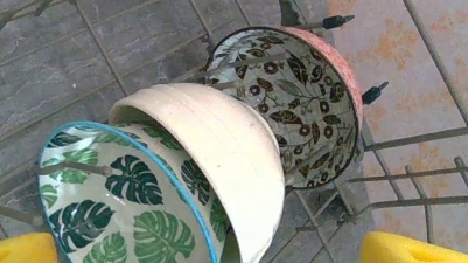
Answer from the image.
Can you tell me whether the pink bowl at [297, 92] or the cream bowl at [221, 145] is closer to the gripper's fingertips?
The cream bowl

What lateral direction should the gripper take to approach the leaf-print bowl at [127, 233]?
Left

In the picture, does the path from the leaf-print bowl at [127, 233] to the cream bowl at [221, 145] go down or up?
Up

